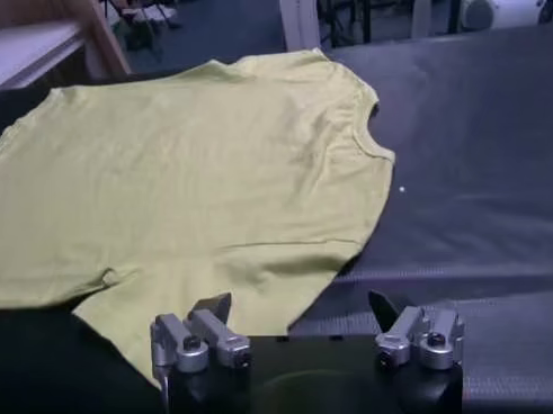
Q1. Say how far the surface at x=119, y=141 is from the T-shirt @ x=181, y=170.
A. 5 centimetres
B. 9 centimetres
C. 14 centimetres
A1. C

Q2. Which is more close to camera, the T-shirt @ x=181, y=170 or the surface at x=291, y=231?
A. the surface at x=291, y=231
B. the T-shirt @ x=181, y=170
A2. A

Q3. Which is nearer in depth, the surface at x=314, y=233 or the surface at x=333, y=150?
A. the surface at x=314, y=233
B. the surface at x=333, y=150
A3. A

